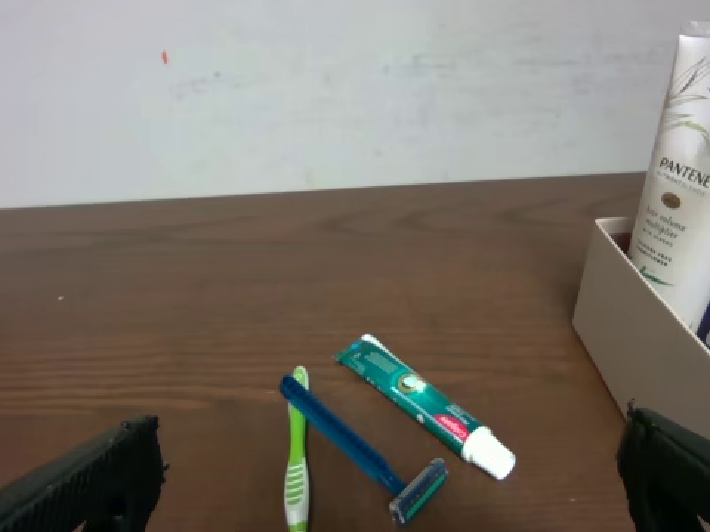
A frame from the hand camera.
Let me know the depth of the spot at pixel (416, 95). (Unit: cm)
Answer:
55.3
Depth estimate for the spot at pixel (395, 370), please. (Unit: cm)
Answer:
31.5
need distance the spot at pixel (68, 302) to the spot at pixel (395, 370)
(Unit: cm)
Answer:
31.4
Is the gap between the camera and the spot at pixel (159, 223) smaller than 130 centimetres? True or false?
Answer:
true
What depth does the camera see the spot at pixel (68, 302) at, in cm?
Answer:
44.4
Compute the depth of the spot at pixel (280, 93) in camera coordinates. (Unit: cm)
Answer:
55.3
